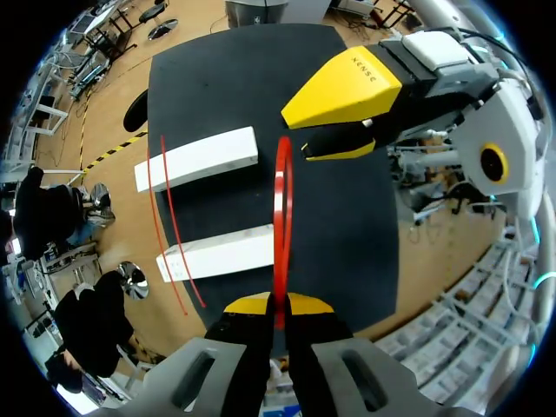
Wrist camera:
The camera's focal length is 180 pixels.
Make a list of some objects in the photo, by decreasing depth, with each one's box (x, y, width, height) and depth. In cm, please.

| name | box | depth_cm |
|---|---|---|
| white rectangular block | [156, 224, 118, 58] | 35.4 |
| white rectangular block | [135, 127, 123, 65] | 33.0 |

